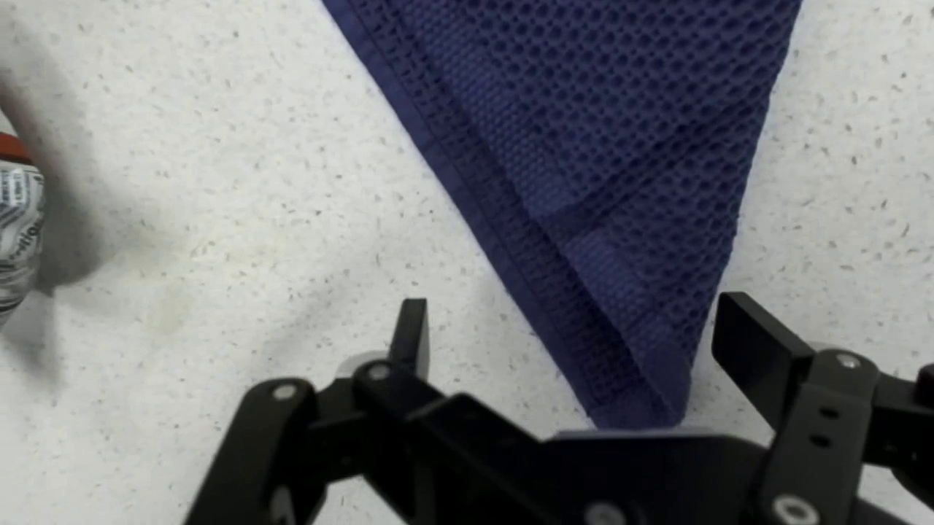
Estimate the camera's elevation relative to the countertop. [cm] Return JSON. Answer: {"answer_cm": 18.5}
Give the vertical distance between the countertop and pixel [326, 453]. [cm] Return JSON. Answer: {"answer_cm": 10.3}
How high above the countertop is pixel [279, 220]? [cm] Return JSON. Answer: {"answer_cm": 0.0}
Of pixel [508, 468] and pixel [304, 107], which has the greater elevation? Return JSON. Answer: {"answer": "pixel [508, 468]"}
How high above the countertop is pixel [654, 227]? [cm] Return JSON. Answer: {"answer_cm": 1.5}
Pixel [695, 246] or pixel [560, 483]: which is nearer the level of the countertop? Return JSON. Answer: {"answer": "pixel [695, 246]"}
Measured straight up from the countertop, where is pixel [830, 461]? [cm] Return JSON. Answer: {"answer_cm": 11.4}
